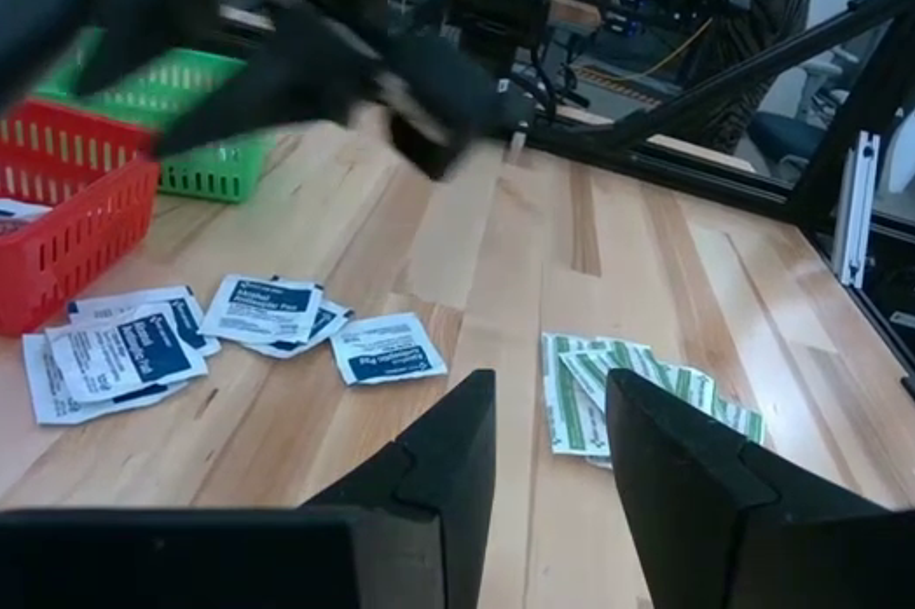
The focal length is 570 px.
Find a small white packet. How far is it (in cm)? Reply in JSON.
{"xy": [385, 353], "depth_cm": 27.7}
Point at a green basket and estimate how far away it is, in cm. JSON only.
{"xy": [210, 173], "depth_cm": 33.2}
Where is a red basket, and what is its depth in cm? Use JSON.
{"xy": [58, 157], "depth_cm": 28.5}
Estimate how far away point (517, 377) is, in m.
0.290
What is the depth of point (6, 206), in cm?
28.6
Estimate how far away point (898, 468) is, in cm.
31.0
